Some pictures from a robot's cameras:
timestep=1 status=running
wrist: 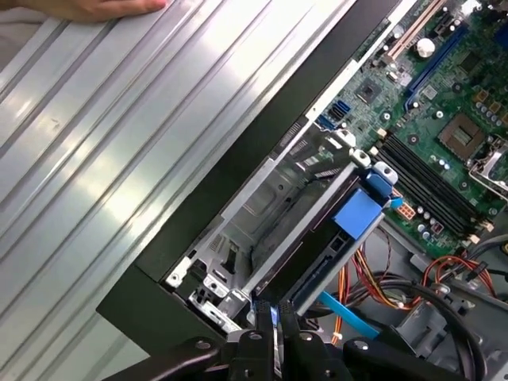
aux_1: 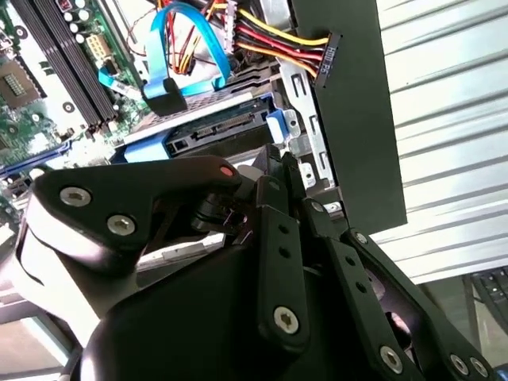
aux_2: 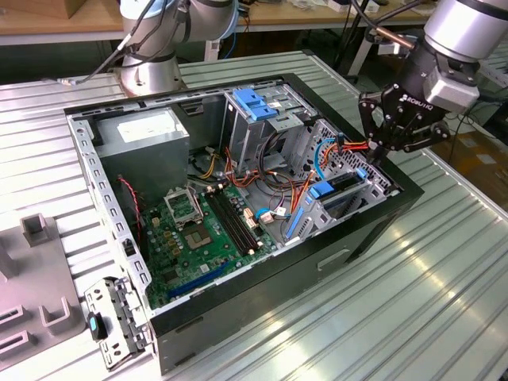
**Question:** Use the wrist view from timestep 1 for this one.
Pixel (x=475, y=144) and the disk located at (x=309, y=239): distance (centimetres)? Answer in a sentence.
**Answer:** The distance is about 26.1 cm.

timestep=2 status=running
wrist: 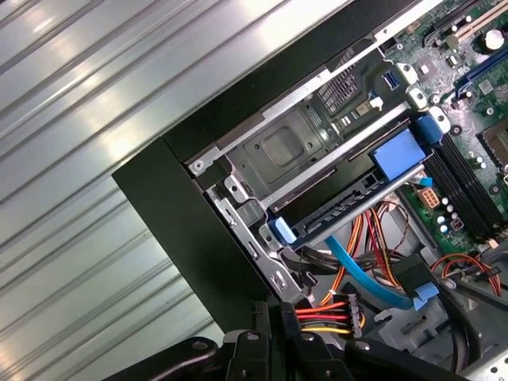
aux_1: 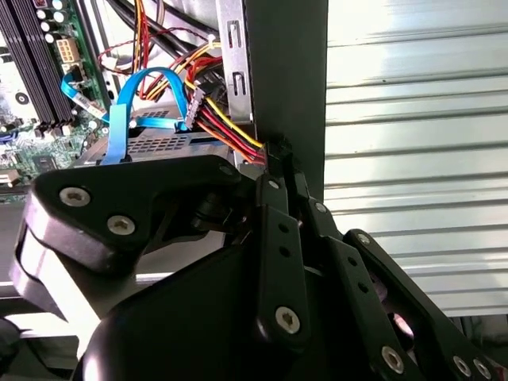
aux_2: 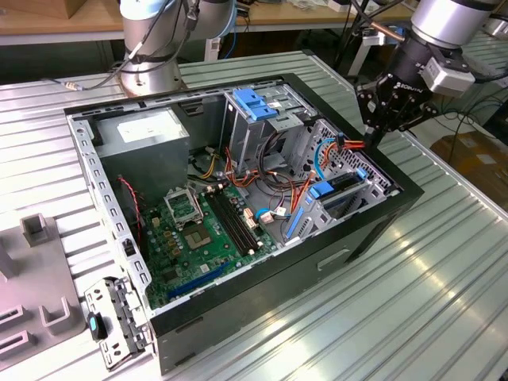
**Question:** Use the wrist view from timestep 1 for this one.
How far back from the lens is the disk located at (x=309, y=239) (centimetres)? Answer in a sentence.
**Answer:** The camera is 20.1 cm from the disk located at (x=309, y=239).

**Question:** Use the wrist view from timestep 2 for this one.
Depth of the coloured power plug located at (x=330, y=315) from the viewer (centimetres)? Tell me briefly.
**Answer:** 17.6 cm or so.

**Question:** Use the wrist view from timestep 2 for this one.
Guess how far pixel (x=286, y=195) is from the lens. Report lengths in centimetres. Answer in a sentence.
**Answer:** I'd say 19.5 cm.

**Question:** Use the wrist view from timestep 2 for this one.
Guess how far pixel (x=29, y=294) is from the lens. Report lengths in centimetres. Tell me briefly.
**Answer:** Somewhere near 35.0 cm.

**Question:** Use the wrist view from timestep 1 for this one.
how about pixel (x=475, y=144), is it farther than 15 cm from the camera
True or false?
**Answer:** true

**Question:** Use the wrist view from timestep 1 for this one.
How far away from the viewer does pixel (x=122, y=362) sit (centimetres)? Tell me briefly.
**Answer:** Roughly 35.5 cm from the viewpoint.

